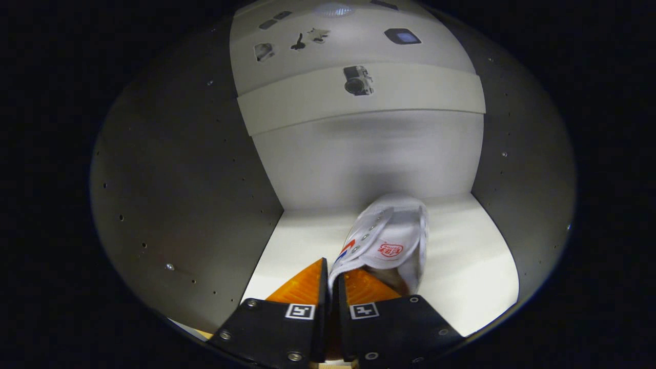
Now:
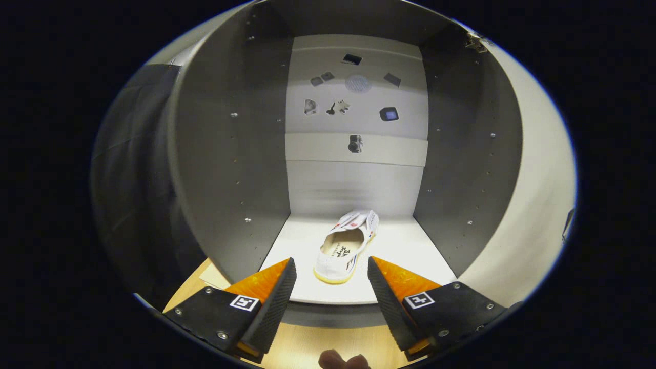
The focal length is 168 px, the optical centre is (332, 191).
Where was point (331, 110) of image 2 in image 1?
[299, 44]
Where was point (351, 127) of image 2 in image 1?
[342, 59]
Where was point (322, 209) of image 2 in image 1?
[332, 200]
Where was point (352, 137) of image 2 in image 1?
[349, 71]
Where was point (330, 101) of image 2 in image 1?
[293, 35]
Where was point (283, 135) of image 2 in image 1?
[234, 100]
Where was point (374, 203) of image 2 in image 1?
[414, 181]
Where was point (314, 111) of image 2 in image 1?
[272, 54]
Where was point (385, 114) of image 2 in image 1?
[395, 36]
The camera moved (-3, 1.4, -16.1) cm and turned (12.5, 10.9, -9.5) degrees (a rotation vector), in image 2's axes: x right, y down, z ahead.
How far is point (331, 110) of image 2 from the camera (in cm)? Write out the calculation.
In image 1: (299, 44)
Lens distortion: too large to triangulate
Depth ~ 31.0 cm
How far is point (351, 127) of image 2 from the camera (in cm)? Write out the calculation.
In image 1: (342, 59)
Lens distortion: too large to triangulate
Depth ~ 32.1 cm
